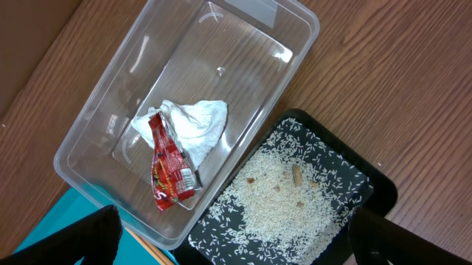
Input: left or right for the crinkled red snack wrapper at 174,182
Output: Left, as far as I can tell.
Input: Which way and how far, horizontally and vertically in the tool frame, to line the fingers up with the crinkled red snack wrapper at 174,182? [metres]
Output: To line the gripper up with the crinkled red snack wrapper at 174,182 in its own frame, it should move 0.087 metres left and 0.138 metres down.
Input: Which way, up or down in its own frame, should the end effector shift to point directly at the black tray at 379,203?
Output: In the gripper's own frame, pointing straight at the black tray at 379,203 requires the gripper to move down.
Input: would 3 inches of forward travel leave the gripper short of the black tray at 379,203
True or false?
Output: True
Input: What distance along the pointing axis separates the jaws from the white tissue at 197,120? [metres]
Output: 0.251 metres forward.
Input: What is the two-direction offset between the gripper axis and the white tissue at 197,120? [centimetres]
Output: The sideways and vertical offset from the gripper's axis to the white tissue at 197,120 is 5.5 centimetres left and 5.8 centimetres down.
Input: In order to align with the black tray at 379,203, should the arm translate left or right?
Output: From what I can see, right.
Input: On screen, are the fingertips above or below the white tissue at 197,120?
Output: In the picture, the fingertips are below the white tissue at 197,120.
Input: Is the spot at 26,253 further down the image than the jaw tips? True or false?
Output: True.
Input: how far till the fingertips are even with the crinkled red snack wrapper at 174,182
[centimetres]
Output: The crinkled red snack wrapper at 174,182 is 20.9 centimetres ahead.
